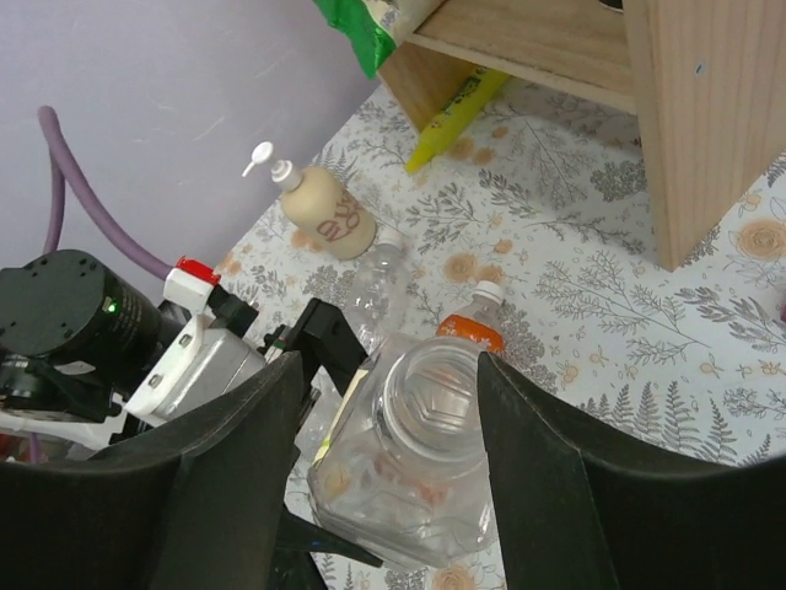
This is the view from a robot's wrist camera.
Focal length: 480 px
1. From the camera's view, which side of the gripper, left or right, is the same side the white bottle cap at (287, 177) is on?
left
2. Discarding the one that sits higher in the picture, which of the white bottle cap at (287, 177) or the orange bottle at (475, 322) is kept?
the orange bottle
3. Moving the orange bottle at (475, 322) only sideways to close the gap with the white bottle cap at (287, 177), does it go right or left?
left
4. In a sideways sweep starting at the far left edge of the camera view, does the gripper line up with the orange bottle at (475, 322) after or before its current spot?
after
